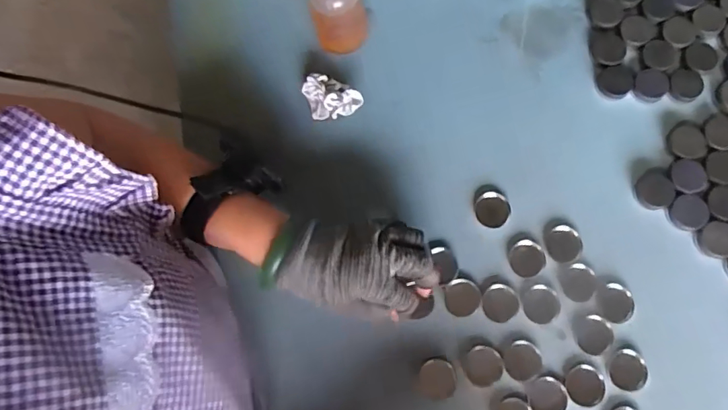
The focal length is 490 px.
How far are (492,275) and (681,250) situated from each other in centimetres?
17.6

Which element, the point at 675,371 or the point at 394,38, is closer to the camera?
the point at 675,371

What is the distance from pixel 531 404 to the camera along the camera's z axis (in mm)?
421

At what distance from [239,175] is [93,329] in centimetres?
19.9

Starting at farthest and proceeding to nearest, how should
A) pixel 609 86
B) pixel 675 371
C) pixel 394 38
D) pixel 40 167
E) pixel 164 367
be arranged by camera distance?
pixel 394 38 > pixel 609 86 > pixel 675 371 > pixel 164 367 > pixel 40 167

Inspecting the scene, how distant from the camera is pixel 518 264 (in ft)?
1.469

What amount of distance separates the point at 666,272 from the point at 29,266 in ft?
1.538

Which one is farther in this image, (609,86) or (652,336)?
(609,86)

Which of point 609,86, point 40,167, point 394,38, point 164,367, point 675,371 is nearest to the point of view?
point 40,167

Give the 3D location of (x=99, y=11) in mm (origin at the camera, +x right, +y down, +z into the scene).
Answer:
(-676, -501, 1329)

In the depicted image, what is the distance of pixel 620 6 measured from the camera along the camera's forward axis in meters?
0.485

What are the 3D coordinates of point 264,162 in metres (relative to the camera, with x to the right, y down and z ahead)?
(-0.085, -0.037, 0.437)

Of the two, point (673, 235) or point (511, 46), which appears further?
point (511, 46)

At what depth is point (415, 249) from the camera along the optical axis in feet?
1.354

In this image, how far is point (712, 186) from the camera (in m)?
0.434

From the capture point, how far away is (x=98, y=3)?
132.2 cm

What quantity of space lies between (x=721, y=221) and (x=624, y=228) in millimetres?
88

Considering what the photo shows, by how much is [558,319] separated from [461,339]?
0.298 feet

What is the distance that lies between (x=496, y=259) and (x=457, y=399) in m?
0.130

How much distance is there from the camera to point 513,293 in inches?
17.28

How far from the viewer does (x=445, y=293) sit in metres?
0.449

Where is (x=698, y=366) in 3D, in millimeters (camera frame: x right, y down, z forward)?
(296, 143, 409)

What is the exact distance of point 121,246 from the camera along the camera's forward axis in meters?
0.293
